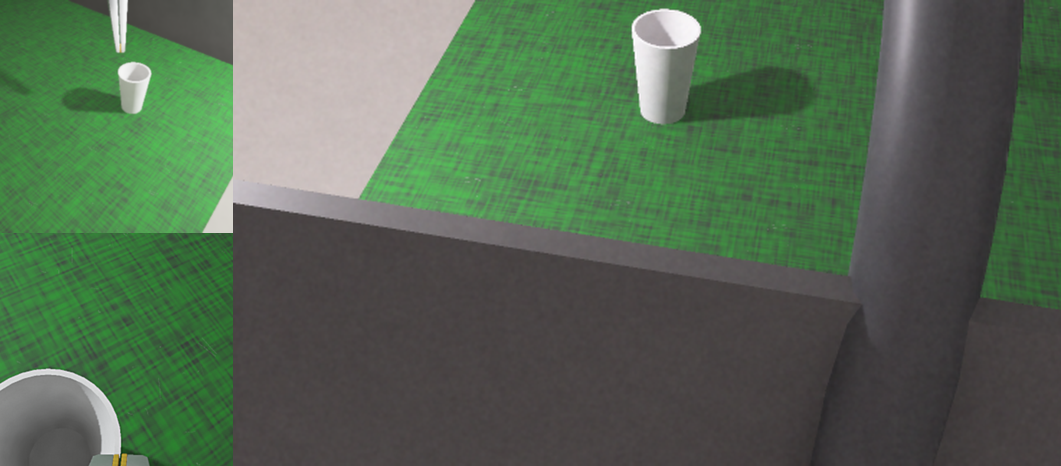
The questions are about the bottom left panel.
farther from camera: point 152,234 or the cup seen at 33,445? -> point 152,234
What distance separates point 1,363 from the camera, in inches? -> 12 in
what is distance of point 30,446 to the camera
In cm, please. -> 26 cm
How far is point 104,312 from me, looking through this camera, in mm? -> 323 mm
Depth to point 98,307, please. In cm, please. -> 32 cm
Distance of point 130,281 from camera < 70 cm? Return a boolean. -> true
